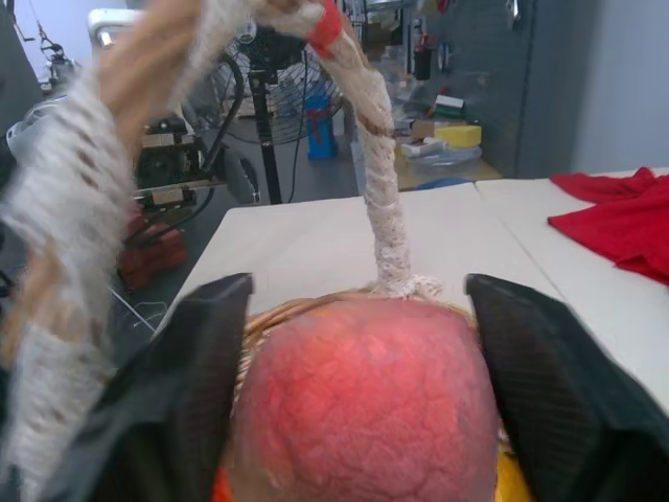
Range to the point at [336, 413] in mm? Number only.

65

How far from the camera would you say the point at [390, 182] is in mm? Number only.

193

Depth to the point at [306, 428], please. Answer in mm. Number only.

65

What is the depth value of the point at [574, 327] in mm? Number only.

68

Who's closer to the camera, the point at [483, 209] or the point at [558, 256]?

point at [558, 256]

Depth of the point at [631, 218] from the viewer in mm? Number only.

487

The point at [336, 413] is how far from the point at [631, 218] in mm? Number only.

557

